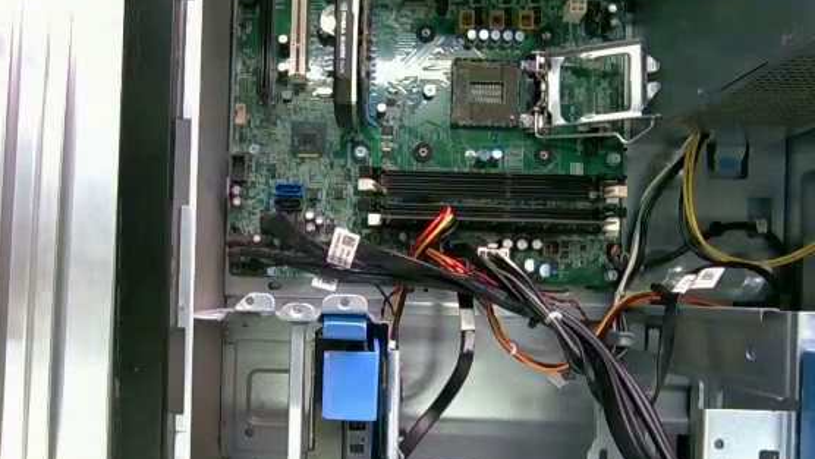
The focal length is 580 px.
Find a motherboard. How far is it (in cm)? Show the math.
Position in the image: (390, 93)
Opposite edges: (234, 103), (601, 113)
Size in pixels = √((601 − 234)² + (113 − 103)²) = 367 px
Actual size ≈ 22.7 cm
Depth = focal length × actual size ÷ size in pixels = 580 × 22.7 ÷ 367 = 35.9 cm
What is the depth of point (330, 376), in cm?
22.1
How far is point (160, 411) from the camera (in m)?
0.206
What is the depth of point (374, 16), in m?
0.361
